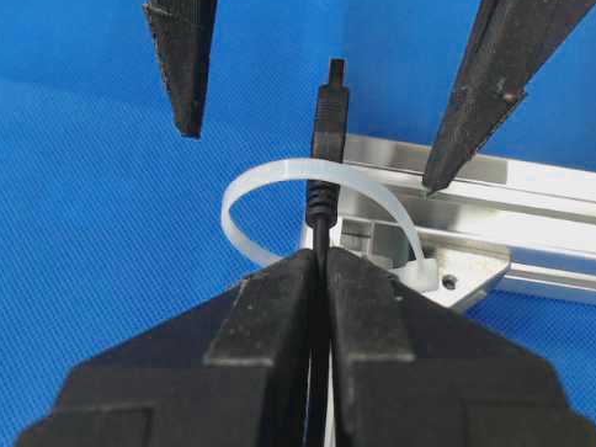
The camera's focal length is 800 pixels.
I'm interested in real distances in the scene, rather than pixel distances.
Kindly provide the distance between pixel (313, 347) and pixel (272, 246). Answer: It comes to 10.9 cm.
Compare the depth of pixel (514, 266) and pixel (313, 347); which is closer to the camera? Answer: Pixel (313, 347), I think.
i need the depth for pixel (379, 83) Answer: Maybe 27.7 cm.
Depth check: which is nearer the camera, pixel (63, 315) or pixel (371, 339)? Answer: Pretty sure it's pixel (371, 339).
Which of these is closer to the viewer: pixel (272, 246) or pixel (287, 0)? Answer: It's pixel (272, 246).
